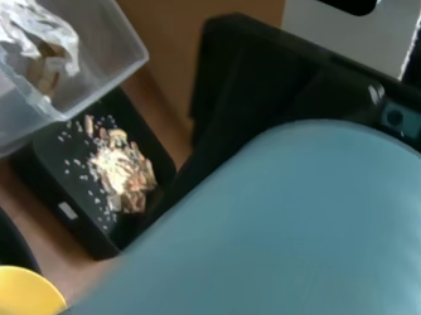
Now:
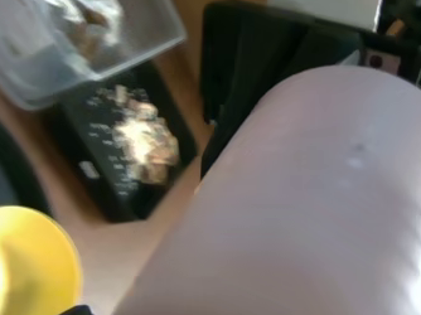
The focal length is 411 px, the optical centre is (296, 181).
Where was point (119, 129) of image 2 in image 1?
[93, 161]
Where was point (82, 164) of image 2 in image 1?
[61, 205]
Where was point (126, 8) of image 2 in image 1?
[84, 33]
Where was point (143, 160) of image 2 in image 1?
[121, 190]
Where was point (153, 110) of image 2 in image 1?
[123, 135]
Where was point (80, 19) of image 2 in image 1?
[36, 53]
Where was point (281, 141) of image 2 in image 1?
moved
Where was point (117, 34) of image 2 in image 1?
[78, 63]
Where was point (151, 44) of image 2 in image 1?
[116, 70]
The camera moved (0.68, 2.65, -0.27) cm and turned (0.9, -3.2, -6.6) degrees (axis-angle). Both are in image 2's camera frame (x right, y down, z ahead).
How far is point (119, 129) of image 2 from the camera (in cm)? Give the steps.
Match in image 1: (93, 161)
Lens distortion: small
Without the rotation = (93, 161) rotated by (-0.9, 3.2, 6.6) degrees = (124, 147)
Parallax in y = 147 − 129 = 18 px
Pixels from centre = 147 − 181 = -34 px
Depth = (focal length × move down − pixels from centre × move ahead) / parallax = (411 × 2.65 − (-34) × (-0.27)) / 18 = (1089.15 − 9.18) / 18 = 1079.97 / 18 = 60.0 cm
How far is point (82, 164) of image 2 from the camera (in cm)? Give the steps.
Match in image 1: (61, 205)
Lens distortion: small
Without the rotation = (61, 205) rotated by (-0.9, 3.2, 6.6) degrees = (89, 186)
Parallax in y = 186 − 164 = 22 px
Pixels from centre = 186 − 181 = 5 px
Depth = (focal length × move down − pixels from centre × move ahead) / parallax = (411 × 2.65 − 5 × (-0.27)) / 22 = (1089.15 − (-1.35)) / 22 = 1090.5 / 22 = 49.6 cm
